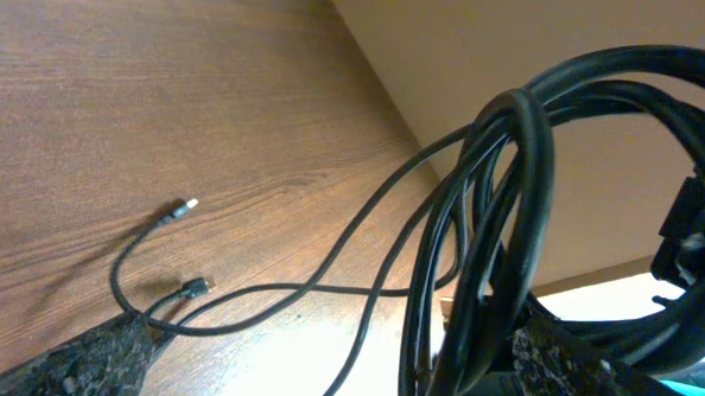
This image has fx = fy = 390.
Looking through the camera, point (408,91) is about 88 cm away.
The estimated depth of point (134,253) from the camera is 33 cm.
From the viewpoint of this photo, point (213,104) is 48 cm away.
Seen from the camera, point (261,218) lies at a depth of 45 cm.
